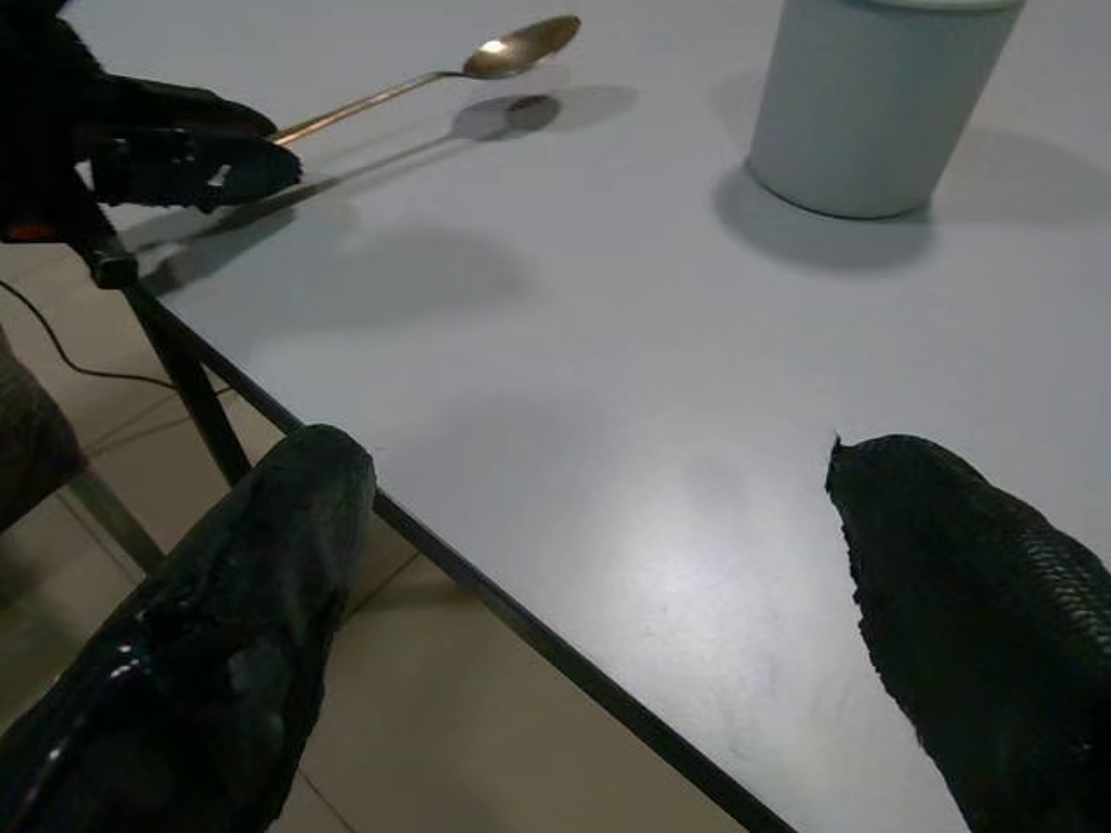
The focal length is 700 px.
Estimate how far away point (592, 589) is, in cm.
16.9
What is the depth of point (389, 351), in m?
0.220
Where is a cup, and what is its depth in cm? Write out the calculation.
Location: (877, 82)
Edges: (769, 72), (968, 117)
Size in pixels = √((968 - 769)² + (117 - 72)²) = 204 px
Real size ≈ 7.2 cm
Distance from the camera = focal length · real size / size in pixels = 700 · 7.2 / 204 = 24.7 cm
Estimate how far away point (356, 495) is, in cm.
9.2
